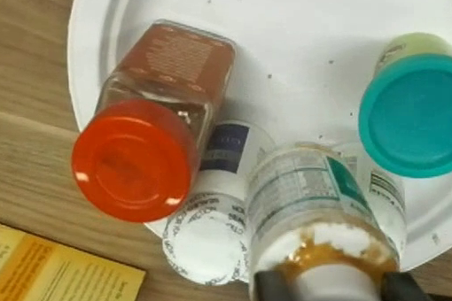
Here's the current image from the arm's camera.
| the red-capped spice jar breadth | 4.3 centimeters |
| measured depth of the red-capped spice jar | 22.4 centimeters |
